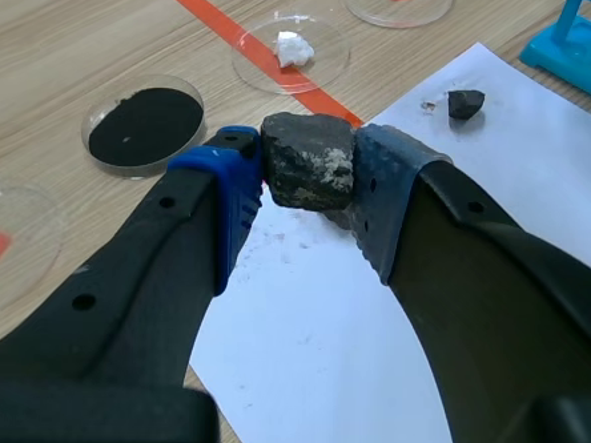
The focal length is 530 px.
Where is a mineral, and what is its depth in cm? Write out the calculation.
Position in the image: (306, 156)
Edges: (263, 160), (353, 164)
Span in the image = √((353 − 263)² + (164 − 160)²) = 90 px
True span ≈ 2.4 cm
Distance = focal length × true span ÷ span in the image = 530 × 2.4 ÷ 90 = 14.1 cm
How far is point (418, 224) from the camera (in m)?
0.113
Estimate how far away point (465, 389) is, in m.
0.098
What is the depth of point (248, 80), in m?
0.388
